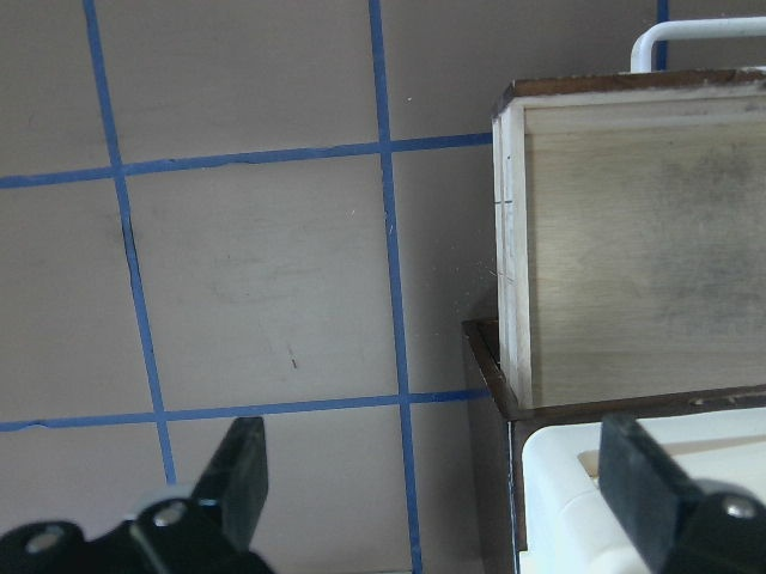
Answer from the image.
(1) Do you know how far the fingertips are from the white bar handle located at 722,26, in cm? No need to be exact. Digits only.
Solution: 32
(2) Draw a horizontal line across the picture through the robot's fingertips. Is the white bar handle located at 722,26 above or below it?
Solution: above
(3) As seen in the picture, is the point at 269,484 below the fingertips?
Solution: yes
